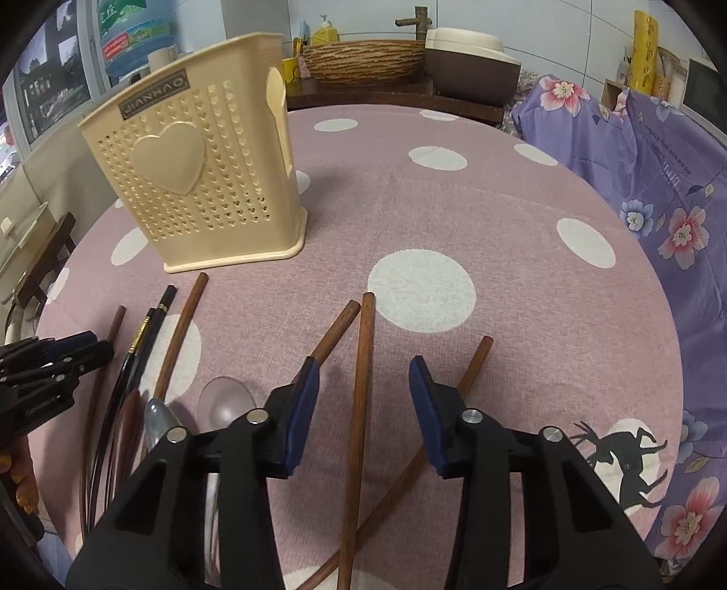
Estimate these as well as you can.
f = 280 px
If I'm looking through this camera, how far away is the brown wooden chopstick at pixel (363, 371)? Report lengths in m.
0.141
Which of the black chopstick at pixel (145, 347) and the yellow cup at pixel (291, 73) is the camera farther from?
yellow cup
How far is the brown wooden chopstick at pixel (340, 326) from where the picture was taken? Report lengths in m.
0.158
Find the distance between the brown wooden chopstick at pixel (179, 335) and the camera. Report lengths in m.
0.158
